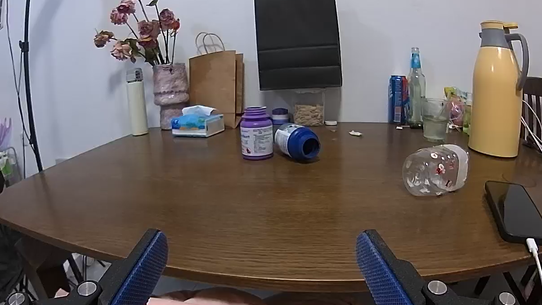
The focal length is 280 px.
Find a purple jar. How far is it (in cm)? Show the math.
Position in the image: (257, 126)
Edges: (241, 134), (272, 132)
Size in pixels = √((272 - 241)² + (134 - 132)²) = 31 px
Actual size ≈ 5.9 cm
Distance = focal length · actual size / size in pixels = 280 · 5.9 / 31 = 53.3 cm
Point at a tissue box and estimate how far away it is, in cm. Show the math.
Position in the image: (197, 126)
Edges: (171, 126), (224, 125)
Size in pixels = √((224 - 171)² + (126 - 125)²) = 53 px
Actual size ≈ 15.4 cm
Distance = focal length · actual size / size in pixels = 280 · 15.4 / 53 = 81.4 cm
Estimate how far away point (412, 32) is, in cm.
77.1
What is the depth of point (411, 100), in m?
0.810
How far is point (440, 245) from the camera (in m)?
0.208
